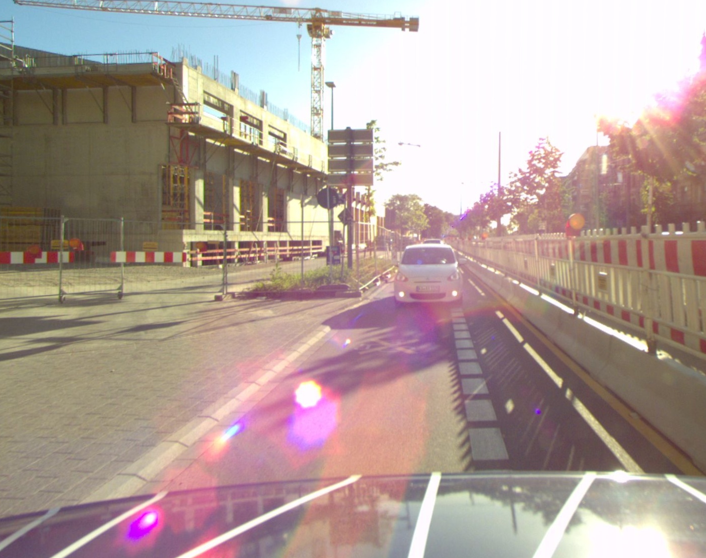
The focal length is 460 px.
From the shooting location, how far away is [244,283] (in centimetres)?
1786

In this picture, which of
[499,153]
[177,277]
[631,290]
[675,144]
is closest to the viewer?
[631,290]

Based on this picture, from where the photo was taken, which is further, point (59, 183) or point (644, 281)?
point (59, 183)

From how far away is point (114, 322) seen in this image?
10.2m

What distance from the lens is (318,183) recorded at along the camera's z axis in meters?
45.1

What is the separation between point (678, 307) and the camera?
3026mm

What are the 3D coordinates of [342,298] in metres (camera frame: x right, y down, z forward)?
(-0.14, 0.49, 12.46)

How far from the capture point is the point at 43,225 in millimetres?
25795

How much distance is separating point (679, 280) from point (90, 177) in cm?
3086

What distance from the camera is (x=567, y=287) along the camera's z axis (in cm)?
598

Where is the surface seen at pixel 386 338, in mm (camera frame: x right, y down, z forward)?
(664, 1039, 8231)

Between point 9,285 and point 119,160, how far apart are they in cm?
1264

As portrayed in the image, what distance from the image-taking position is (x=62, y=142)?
28663 millimetres

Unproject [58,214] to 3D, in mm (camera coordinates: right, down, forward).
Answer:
(-14481, -3394, 26268)

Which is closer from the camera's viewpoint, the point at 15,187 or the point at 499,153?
the point at 15,187

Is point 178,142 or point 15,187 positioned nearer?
point 178,142

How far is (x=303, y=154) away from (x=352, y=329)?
116 ft

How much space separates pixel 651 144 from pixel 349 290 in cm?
835

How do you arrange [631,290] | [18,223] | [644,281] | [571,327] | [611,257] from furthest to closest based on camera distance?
[18,223], [571,327], [611,257], [631,290], [644,281]

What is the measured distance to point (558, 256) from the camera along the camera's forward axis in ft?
20.3

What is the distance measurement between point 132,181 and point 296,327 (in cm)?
2219

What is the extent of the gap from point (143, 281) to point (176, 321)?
9.84 m

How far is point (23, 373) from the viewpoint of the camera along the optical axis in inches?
264
